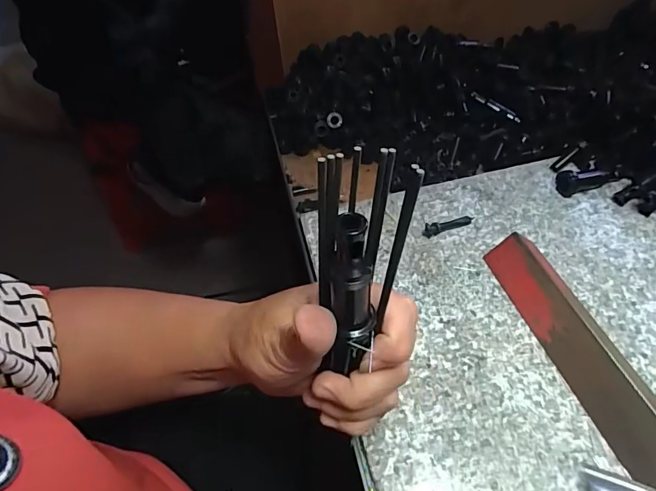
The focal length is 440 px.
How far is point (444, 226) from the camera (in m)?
0.399
